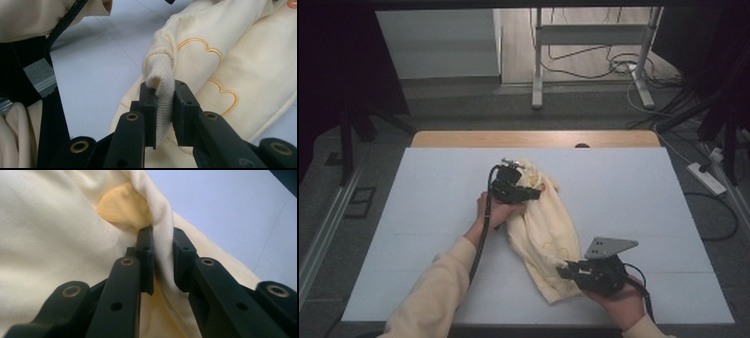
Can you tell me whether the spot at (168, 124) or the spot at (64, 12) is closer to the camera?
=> the spot at (168, 124)
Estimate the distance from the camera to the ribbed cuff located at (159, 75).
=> 91 millimetres
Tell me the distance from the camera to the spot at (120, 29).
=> 277 millimetres
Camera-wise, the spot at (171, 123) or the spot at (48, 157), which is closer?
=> the spot at (171, 123)
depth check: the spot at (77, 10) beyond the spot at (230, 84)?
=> yep
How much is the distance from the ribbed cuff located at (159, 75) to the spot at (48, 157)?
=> 251 millimetres
